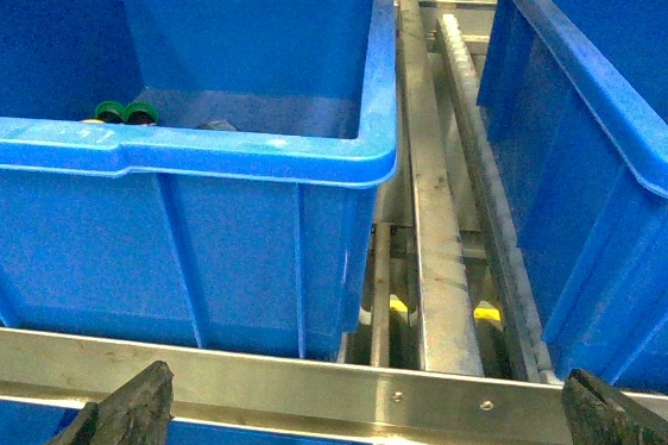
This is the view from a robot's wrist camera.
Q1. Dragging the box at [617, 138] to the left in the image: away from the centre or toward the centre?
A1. toward the centre

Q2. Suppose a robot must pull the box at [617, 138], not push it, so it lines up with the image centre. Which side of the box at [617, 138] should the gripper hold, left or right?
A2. left

